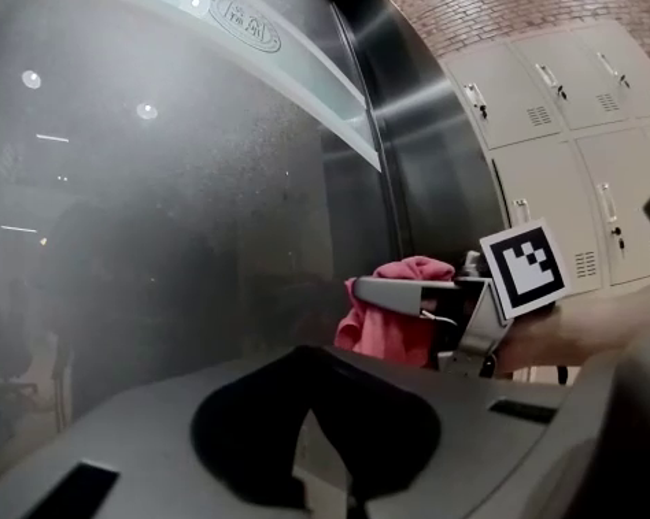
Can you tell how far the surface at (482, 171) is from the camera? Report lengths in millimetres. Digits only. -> 394
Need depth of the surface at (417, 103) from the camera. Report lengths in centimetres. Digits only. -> 45.2
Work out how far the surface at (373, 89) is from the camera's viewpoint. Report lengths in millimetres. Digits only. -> 494
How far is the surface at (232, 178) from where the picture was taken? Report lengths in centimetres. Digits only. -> 15.4
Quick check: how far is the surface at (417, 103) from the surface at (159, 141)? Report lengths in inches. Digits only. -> 23.9
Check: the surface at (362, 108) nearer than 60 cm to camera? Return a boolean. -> true
